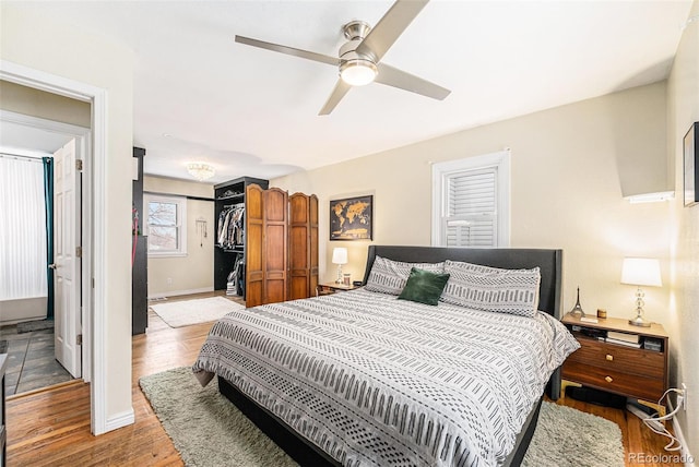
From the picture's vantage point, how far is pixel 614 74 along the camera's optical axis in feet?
7.63

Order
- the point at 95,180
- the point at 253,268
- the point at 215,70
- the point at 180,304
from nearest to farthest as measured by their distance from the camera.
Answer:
the point at 95,180, the point at 215,70, the point at 253,268, the point at 180,304

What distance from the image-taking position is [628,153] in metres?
2.53

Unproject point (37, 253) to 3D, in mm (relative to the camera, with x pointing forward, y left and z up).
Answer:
(4387, 4420, -286)

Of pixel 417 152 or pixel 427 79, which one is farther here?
pixel 417 152

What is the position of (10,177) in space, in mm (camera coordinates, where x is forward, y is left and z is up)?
(4188, 4589, 761)

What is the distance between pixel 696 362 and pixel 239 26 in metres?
3.10

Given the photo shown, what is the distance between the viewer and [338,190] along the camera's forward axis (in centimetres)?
506

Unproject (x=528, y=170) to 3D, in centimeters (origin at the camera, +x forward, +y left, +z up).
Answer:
(307, -177, 62)

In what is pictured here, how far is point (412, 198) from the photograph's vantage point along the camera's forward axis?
4012mm

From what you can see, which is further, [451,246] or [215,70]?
[451,246]

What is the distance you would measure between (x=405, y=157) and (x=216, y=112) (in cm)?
232

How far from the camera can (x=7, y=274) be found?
417cm

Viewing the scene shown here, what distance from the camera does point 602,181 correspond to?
2.65 m

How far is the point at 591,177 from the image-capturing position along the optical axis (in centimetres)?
271

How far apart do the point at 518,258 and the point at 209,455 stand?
9.39 ft

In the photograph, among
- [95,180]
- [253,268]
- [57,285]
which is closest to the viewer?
[95,180]

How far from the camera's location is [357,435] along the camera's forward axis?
1.31 meters

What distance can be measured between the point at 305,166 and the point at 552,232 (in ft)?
12.6

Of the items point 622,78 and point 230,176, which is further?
point 230,176

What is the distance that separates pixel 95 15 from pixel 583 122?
3.66 meters

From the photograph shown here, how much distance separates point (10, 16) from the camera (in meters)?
1.65

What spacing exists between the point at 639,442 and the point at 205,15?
3.66m
